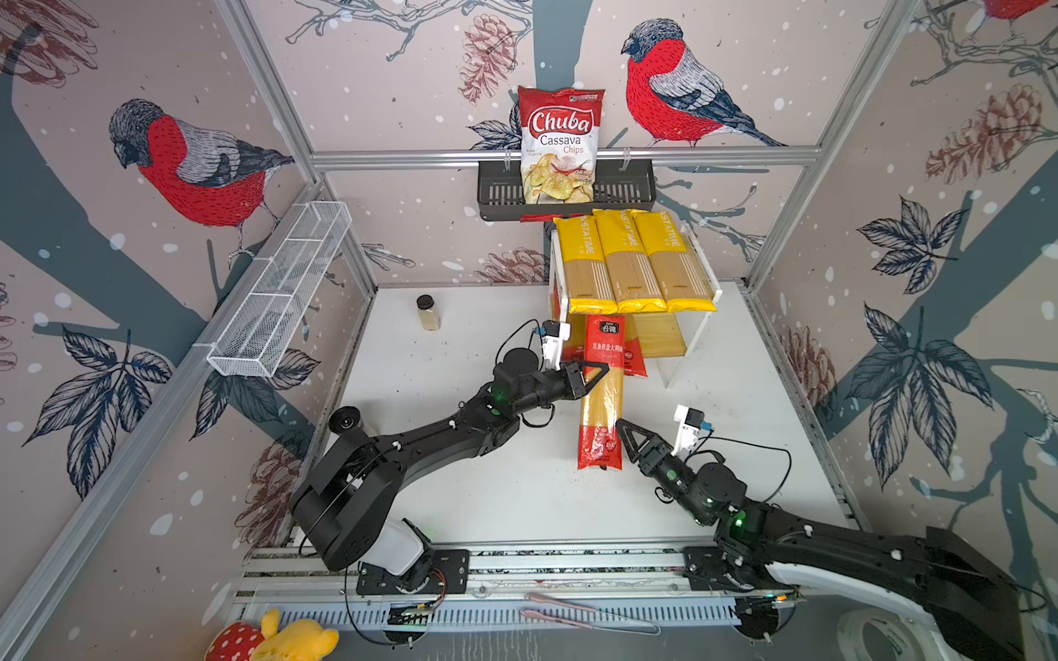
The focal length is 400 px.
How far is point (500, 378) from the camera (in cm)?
62.1
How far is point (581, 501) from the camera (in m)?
0.842
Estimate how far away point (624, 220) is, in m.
0.862
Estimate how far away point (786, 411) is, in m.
0.967
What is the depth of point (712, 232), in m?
1.151
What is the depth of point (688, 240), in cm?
81.9
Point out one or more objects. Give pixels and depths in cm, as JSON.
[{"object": "small spice jar black lid", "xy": [430, 318], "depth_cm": 108.9}, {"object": "Chuba cassava chips bag", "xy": [552, 174], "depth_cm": 89.0}]
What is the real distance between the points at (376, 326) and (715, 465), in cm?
93.7
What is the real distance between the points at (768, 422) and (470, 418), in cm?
73.4
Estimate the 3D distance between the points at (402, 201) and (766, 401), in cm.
105.2
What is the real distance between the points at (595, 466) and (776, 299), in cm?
79.2
